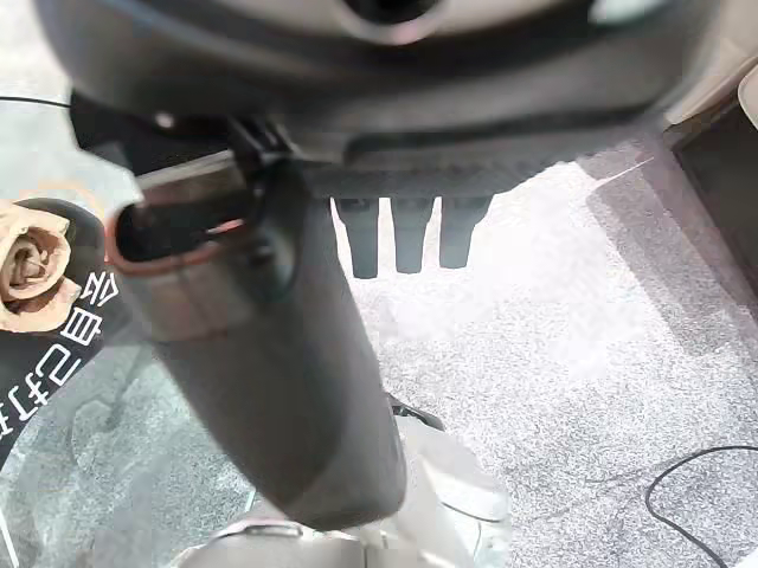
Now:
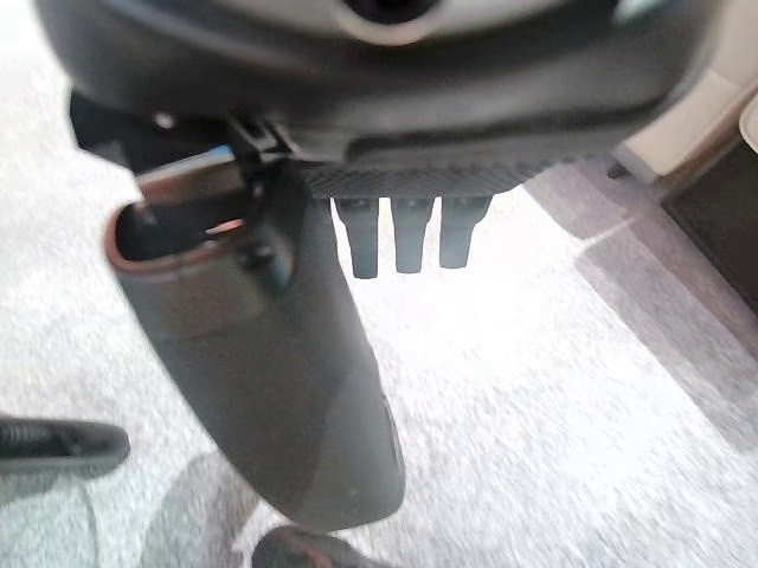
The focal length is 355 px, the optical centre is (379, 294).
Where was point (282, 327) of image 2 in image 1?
on the gripper
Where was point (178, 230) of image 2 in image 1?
on the gripper
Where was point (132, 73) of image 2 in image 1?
on the gripper
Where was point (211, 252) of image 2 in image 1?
on the gripper
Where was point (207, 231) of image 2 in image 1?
on the gripper
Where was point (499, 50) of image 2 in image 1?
on the gripper
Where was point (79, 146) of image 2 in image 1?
on the gripper
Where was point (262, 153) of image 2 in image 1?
on the gripper
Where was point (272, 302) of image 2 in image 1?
on the gripper
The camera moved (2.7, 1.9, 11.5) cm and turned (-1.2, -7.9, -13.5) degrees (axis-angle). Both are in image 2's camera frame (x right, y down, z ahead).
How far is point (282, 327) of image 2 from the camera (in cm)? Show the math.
In image 1: it moves with the camera, so can't triangulate
Estimated depth ≈ 5.8 cm
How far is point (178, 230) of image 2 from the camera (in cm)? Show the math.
In image 1: it moves with the camera, so can't triangulate
Estimated depth ≈ 5.2 cm
